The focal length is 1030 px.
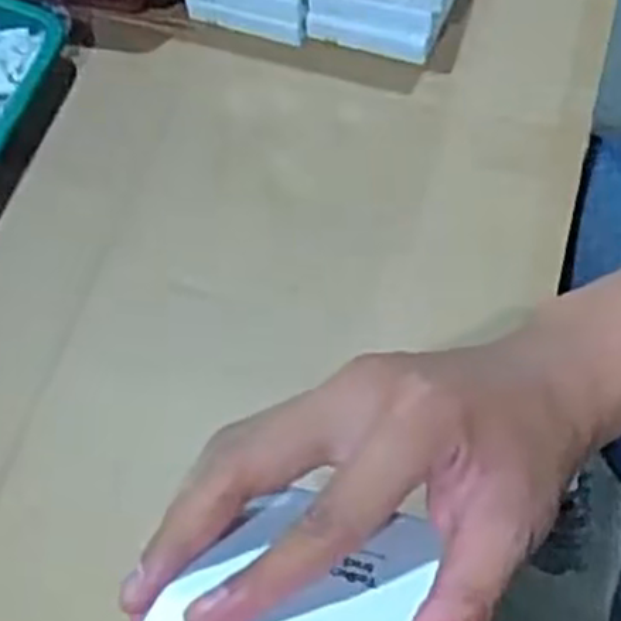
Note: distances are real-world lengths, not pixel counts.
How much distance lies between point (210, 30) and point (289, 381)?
259 mm

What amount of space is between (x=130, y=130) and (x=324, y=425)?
373 millimetres

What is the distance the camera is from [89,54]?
68.3cm

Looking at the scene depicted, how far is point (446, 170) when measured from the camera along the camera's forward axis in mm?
627

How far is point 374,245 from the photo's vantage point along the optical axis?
610 millimetres

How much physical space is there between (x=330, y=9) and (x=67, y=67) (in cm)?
18.4

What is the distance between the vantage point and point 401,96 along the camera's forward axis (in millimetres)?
668

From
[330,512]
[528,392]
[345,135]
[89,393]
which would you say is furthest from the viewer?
[345,135]

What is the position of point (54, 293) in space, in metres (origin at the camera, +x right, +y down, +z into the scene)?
(-0.148, -0.010, 0.594)

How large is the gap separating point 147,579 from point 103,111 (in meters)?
0.402

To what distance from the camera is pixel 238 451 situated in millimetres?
325

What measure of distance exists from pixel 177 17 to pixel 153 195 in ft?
0.495

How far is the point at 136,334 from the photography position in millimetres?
597

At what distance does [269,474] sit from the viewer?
32.6 cm

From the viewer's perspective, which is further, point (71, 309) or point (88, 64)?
point (88, 64)

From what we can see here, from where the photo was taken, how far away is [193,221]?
61.7 centimetres

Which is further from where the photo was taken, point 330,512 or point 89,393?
point 89,393

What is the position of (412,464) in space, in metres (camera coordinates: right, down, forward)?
(0.031, 0.048, 0.320)

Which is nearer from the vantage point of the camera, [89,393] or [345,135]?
[89,393]

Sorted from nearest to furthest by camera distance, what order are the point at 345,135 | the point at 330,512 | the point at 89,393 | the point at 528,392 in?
the point at 330,512
the point at 528,392
the point at 89,393
the point at 345,135

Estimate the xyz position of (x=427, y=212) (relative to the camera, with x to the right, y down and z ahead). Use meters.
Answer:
(0.070, -0.059, 0.615)

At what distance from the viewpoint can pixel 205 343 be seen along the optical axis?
59.9cm

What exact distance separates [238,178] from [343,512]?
35.9 centimetres
